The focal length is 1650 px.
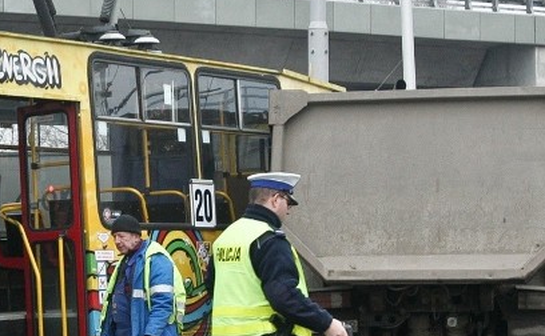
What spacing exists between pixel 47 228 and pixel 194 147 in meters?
1.85

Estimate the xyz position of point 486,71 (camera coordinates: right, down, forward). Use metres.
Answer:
(5.02, -2.27, 39.32)

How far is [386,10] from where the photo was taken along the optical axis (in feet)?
118

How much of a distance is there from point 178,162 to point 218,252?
5507 millimetres

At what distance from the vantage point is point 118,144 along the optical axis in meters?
13.2

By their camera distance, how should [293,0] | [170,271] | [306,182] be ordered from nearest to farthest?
[170,271]
[306,182]
[293,0]

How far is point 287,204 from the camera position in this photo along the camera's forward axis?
856 cm

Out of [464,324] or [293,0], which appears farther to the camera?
[293,0]

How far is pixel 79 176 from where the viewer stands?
12675 millimetres

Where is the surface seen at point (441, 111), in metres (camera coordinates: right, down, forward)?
(1.32, -0.44, 13.10)

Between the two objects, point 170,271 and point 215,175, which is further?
point 215,175

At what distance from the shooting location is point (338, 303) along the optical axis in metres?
12.7

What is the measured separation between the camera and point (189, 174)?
1404 centimetres

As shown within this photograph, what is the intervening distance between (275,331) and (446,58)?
1218 inches

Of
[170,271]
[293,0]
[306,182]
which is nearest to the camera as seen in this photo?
[170,271]

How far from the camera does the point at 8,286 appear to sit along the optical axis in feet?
41.5

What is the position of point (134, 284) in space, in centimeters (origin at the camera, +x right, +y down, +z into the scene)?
(-92, 78, 1097)

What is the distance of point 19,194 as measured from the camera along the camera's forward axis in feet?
42.1

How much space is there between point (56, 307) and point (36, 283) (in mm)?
244

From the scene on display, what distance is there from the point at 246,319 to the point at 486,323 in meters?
4.90

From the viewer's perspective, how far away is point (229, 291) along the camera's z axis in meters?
8.30

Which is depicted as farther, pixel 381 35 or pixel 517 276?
pixel 381 35

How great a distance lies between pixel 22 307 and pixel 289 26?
2270 cm
